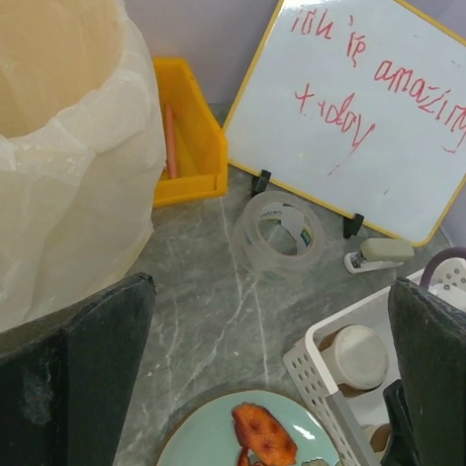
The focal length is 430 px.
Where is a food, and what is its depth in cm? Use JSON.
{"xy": [262, 436], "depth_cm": 40.8}
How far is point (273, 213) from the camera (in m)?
0.566
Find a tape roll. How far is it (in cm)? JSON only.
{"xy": [274, 211], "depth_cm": 55.9}
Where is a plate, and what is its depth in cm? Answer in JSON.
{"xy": [202, 443], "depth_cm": 40.0}
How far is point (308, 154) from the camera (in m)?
0.581
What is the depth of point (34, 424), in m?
0.080
